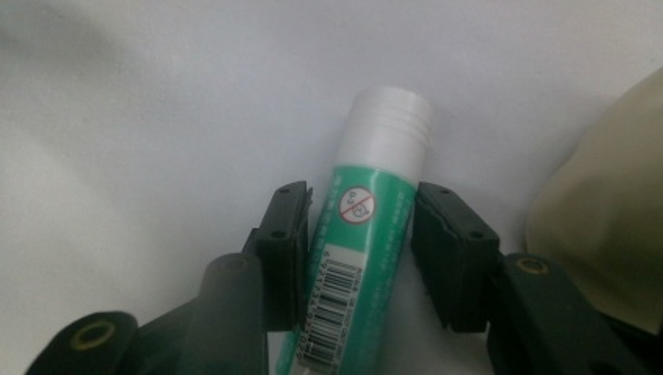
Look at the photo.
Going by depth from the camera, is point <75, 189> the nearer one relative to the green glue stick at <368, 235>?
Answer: No.
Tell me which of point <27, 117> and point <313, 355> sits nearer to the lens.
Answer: Point <313, 355>.
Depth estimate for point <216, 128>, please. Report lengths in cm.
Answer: 12cm.
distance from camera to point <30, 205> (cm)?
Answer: 12cm.
